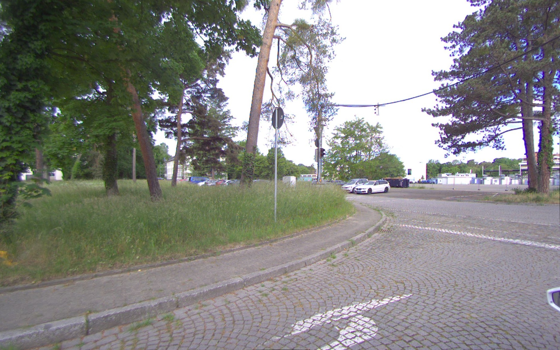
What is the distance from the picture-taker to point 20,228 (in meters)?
4.40

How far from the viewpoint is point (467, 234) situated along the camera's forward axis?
7791 millimetres

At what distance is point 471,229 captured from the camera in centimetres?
876

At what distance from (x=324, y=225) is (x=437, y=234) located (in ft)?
10.3

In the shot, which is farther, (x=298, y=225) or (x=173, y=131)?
(x=173, y=131)

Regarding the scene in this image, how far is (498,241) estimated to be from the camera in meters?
7.11

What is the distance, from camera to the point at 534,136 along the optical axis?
22.8 meters

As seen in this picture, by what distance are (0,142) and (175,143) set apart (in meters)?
23.9

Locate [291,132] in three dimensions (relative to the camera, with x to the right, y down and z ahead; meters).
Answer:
(0.51, -2.39, 16.17)

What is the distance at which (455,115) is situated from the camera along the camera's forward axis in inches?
966

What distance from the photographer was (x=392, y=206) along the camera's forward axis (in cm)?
1590

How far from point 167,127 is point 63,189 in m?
16.2

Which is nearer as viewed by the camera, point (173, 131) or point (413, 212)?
point (413, 212)

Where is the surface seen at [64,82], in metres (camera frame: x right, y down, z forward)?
(-4.40, -1.83, 5.79)

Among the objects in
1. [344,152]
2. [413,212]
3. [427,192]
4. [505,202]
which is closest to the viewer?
[413,212]

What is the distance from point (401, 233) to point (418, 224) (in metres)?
2.03

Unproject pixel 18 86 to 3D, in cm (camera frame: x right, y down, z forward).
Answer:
(-450, -149, 490)

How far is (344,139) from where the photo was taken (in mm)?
42247

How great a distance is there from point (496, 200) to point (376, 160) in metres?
20.3

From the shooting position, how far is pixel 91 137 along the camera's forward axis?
1367cm

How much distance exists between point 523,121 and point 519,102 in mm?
1581

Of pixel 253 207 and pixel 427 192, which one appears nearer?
pixel 253 207

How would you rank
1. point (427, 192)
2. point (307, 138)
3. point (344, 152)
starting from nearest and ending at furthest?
point (307, 138)
point (427, 192)
point (344, 152)
